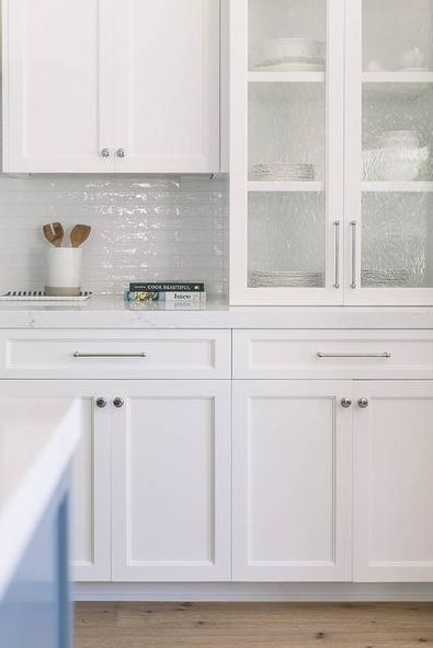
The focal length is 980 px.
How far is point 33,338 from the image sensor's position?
9.39 feet

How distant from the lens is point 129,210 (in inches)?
137

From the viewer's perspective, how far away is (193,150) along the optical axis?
314 cm

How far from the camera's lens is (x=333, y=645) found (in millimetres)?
2670

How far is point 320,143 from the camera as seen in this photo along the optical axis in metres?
2.95

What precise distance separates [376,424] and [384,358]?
0.65ft

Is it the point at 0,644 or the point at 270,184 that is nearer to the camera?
the point at 0,644

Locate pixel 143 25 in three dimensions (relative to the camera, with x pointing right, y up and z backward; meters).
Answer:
(-0.23, 0.95, -3.11)

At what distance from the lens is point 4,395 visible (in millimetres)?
2821

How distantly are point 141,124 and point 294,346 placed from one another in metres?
0.88

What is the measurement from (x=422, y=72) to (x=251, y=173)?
0.59 meters

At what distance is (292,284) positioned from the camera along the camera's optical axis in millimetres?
2963

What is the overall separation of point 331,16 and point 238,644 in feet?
6.00

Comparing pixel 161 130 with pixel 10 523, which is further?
pixel 161 130

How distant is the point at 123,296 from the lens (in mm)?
3430

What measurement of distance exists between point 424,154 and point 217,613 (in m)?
1.51

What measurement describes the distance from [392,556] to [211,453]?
63cm

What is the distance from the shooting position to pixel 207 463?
2.89 meters

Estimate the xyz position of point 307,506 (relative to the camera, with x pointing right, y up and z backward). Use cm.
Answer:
(27, -54, -290)

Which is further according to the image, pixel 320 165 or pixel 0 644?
pixel 320 165

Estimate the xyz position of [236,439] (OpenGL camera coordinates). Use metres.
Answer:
(0.06, -0.34, -2.88)
